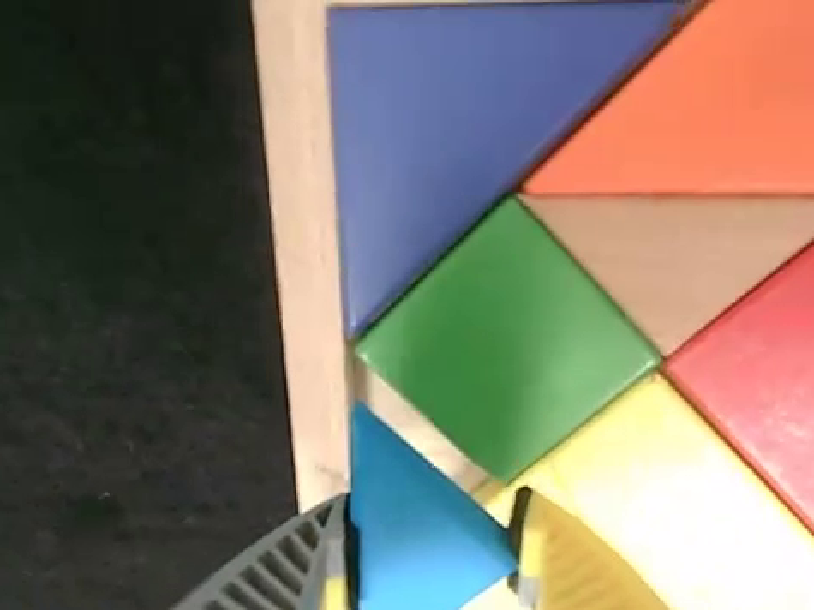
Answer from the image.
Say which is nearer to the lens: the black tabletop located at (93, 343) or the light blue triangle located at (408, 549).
The light blue triangle is closer.
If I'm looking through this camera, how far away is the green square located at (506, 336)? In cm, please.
The depth is 12.5 cm.
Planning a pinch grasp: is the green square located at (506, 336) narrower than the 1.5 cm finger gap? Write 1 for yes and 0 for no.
0
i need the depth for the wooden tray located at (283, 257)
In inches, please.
The wooden tray located at (283, 257) sits about 4.9 in away.
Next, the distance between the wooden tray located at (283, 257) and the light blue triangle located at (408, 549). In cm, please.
roughly 5.0 cm
